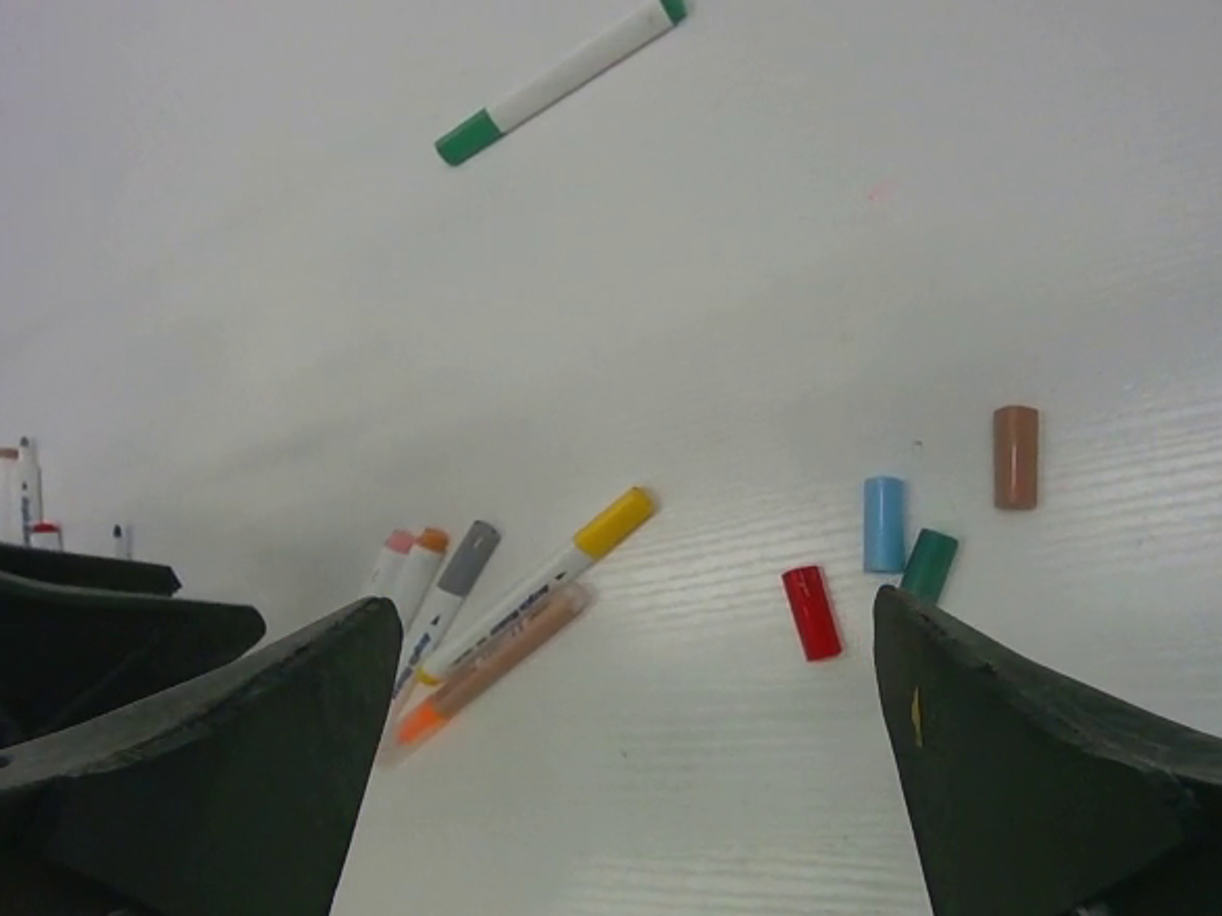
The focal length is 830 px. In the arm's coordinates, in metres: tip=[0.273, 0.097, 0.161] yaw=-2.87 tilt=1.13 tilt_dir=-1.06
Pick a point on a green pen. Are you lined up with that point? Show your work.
Green pen: pixel (556, 78)
Where the gripper would land if lowered straight down: (834, 636)
Gap right in the picture ≈ -0.100 m
Gap up in the picture ≈ 0.232 m
Picture right, in the arm's axes = (cos(yaw), sin(yaw)) = (cos(-2.87), sin(-2.87)) = (-0.963, -0.268)
Picture up, in the arm's axes = (-sin(yaw), cos(yaw)) = (0.268, -0.963)
Move = gap right × picture right + gap up × picture up = -0.100 × (-0.963, -0.268) + 0.232 × (0.268, -0.963) = (0.158, -0.197) m
New position = tip + move = (0.273, 0.097) + (0.158, -0.197) = (0.431, -0.100) m
Length of the move = √(0.158² + (-0.197)²) = 0.253 m
Lined up (within 0.02 m)? 0.253 ≥ 0.02, so no
